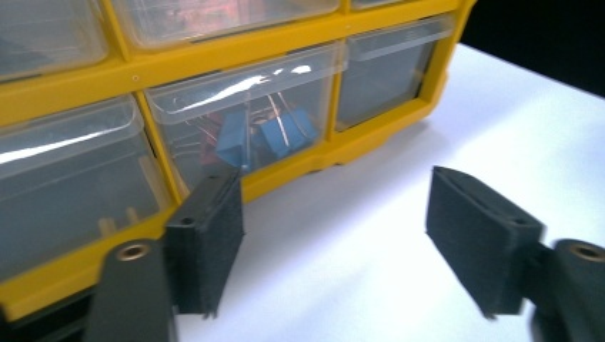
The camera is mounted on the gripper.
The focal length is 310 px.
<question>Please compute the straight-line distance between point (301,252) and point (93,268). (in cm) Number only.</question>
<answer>11.7</answer>
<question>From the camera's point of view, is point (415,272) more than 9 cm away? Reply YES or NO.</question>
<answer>YES</answer>
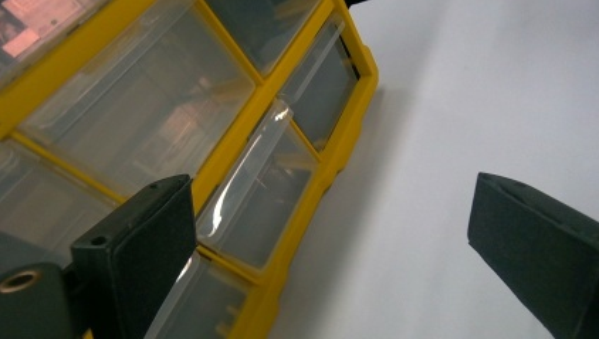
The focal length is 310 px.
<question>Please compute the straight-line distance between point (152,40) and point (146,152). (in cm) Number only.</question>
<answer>6.0</answer>
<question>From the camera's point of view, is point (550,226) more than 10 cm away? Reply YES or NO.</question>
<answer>NO</answer>
